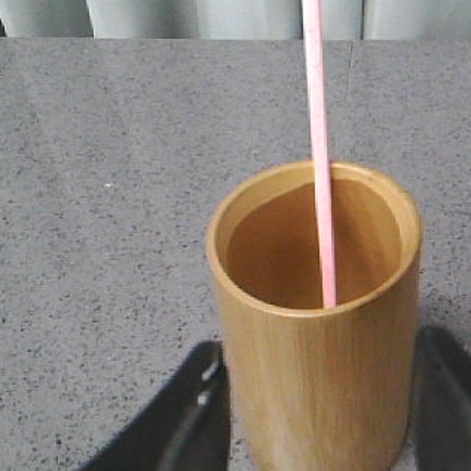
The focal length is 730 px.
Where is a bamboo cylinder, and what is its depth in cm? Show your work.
Position in the image: (321, 376)
Edges: (225, 330), (413, 330)
Span in the image = 413 - 225 = 188 px
Physical span ≈ 7.0 cm
Distance from the camera = focal length × physical span / span in the image = 730 × 7.0 / 188 = 27.2 cm
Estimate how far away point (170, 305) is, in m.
0.415
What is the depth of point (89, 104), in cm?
57.4
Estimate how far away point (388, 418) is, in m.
0.301
